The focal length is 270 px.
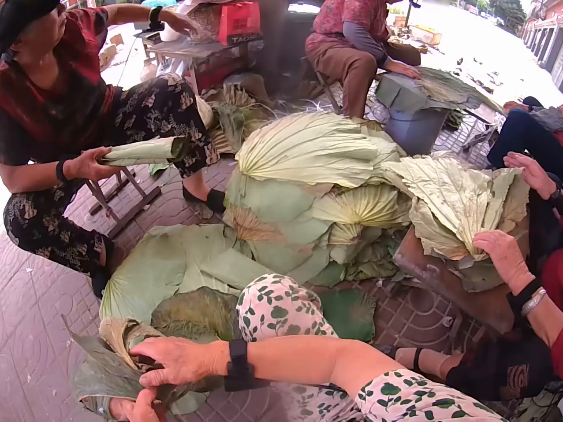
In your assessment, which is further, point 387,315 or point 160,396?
point 387,315

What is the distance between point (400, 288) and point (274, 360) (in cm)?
62.8

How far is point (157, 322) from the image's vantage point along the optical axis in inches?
25.04

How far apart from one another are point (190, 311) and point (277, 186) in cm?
40.9

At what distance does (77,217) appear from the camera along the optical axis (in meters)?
1.04

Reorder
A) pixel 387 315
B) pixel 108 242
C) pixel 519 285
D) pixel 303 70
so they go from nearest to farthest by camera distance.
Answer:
pixel 519 285
pixel 387 315
pixel 108 242
pixel 303 70

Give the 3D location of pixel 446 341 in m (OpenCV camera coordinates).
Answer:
(0.529, 0.415, 0.682)

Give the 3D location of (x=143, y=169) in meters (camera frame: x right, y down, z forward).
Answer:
(-0.668, -0.210, 1.190)

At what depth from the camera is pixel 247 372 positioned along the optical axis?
0.32m

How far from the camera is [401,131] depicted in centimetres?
116.8

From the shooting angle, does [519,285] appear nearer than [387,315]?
Yes

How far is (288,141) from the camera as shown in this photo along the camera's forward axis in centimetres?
81.1

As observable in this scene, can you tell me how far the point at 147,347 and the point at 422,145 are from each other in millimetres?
1382

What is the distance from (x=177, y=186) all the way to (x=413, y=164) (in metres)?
0.93

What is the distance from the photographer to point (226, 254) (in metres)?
0.83

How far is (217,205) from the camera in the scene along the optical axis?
3.306 feet

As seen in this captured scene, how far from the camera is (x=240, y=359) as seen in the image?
313mm

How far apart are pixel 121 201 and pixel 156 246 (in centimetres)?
43.6

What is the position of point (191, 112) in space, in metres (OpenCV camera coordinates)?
(-0.274, -0.302, 0.758)

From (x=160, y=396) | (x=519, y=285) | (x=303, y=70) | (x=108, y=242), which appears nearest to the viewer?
(x=160, y=396)

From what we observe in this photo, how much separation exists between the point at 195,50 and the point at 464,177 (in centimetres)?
129.1

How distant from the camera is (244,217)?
85.8 centimetres

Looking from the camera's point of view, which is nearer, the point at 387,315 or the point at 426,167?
the point at 426,167
